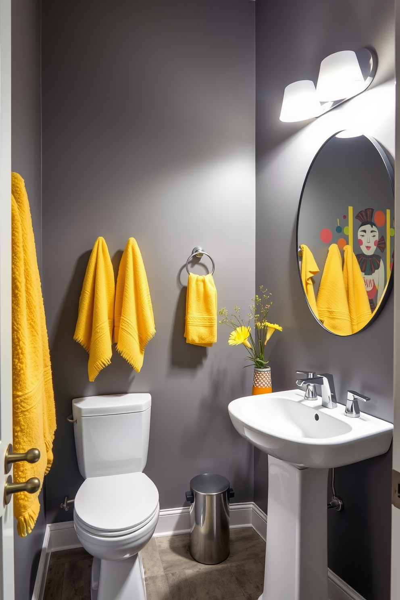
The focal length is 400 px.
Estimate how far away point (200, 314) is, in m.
2.13
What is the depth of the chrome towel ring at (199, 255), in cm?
218.0
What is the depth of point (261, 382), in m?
1.98
